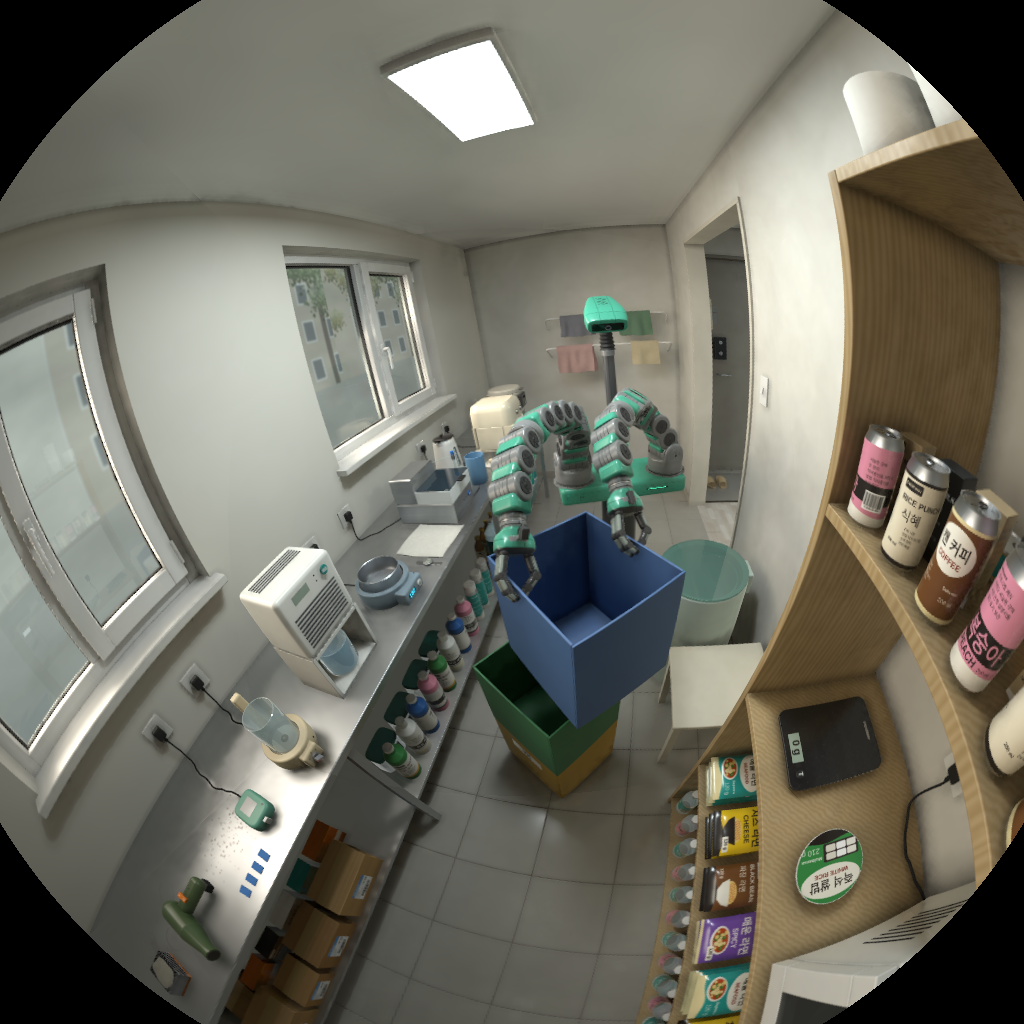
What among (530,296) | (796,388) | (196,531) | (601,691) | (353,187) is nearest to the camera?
(601,691)

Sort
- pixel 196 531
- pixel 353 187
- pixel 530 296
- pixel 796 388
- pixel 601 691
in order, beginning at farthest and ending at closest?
pixel 530 296, pixel 353 187, pixel 796 388, pixel 196 531, pixel 601 691

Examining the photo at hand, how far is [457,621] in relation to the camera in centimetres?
155.1

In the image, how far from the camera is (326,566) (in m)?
0.805

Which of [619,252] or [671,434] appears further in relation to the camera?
[619,252]

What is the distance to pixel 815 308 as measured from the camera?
0.644 m

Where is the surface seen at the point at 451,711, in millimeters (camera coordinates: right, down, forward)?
(-255, 841, 1350)

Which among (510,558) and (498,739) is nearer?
(510,558)

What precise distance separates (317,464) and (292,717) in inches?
38.57

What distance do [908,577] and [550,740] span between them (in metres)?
0.838

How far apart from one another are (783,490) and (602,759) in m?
1.265

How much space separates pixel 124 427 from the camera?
1.896 feet

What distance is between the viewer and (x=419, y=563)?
1.320m

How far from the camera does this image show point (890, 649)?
40.6 cm

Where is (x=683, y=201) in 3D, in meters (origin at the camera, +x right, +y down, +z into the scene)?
(1.091, -1.975, 1.506)

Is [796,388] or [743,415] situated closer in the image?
[796,388]

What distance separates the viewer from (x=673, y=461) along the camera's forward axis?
1440 millimetres

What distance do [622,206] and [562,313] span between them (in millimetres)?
1143

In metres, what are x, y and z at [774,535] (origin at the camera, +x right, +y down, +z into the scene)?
(1.010, 0.090, 1.133)

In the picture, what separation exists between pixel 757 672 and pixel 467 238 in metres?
3.138

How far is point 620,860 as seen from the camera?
2.747 ft

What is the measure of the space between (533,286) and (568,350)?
27.75 inches

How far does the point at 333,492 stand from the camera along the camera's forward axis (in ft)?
4.652
